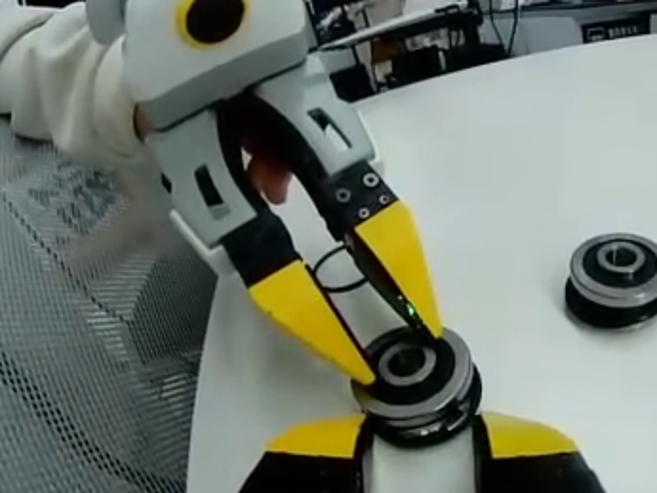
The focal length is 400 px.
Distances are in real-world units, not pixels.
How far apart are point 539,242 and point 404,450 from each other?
0.405 feet

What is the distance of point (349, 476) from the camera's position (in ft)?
0.27

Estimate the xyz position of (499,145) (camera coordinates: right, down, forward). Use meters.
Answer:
(0.138, -0.083, 0.299)

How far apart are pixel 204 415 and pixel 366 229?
114 millimetres

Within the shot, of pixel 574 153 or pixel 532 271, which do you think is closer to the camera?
pixel 532 271

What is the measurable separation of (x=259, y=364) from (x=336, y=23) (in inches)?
158.56

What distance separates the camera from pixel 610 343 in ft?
0.39

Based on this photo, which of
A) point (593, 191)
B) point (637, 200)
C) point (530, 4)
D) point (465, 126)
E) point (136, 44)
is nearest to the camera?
point (136, 44)

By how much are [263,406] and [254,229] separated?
0.250 ft

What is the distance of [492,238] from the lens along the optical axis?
20.0 cm

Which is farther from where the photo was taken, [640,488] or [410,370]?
[410,370]

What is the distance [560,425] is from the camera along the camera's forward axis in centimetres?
10.3

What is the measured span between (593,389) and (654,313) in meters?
0.04

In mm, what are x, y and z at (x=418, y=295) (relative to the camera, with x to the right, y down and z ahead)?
(29, 17, 131)

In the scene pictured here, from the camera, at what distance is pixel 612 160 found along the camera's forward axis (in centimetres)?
22.0

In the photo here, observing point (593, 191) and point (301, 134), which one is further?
point (593, 191)

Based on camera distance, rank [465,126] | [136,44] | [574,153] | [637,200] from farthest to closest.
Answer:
[465,126] → [574,153] → [637,200] → [136,44]

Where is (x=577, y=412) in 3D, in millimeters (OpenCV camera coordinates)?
(77, 56, 104)

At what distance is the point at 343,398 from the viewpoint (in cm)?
15.0

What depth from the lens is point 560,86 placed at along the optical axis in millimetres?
390

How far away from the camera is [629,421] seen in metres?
0.09

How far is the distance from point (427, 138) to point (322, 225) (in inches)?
6.20

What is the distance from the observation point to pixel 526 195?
0.22 meters
